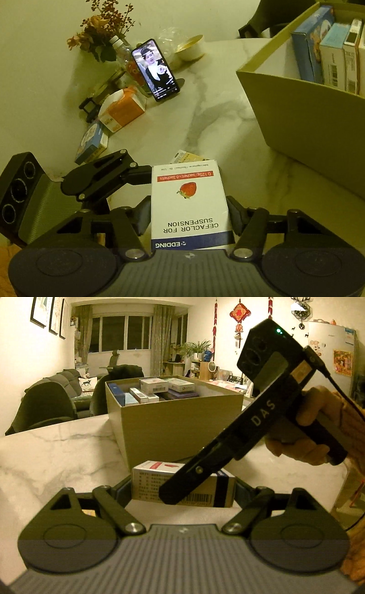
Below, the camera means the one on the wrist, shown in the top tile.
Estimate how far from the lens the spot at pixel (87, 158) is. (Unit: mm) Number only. 502
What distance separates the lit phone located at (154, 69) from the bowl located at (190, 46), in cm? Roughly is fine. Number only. 17
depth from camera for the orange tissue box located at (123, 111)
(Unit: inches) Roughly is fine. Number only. 18
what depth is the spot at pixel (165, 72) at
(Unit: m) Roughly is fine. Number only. 0.42
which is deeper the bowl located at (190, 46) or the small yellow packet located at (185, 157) bowl
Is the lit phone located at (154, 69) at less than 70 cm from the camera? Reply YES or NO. YES
